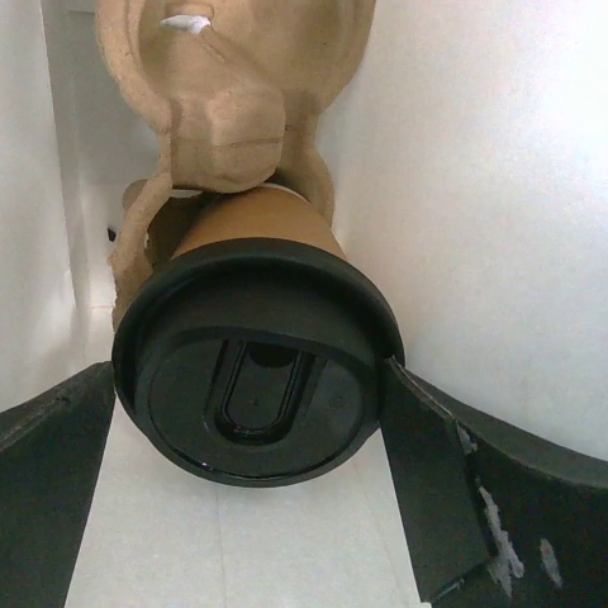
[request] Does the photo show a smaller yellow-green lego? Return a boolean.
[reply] false
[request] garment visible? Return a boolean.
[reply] false
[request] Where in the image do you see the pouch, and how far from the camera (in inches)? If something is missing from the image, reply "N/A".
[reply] N/A
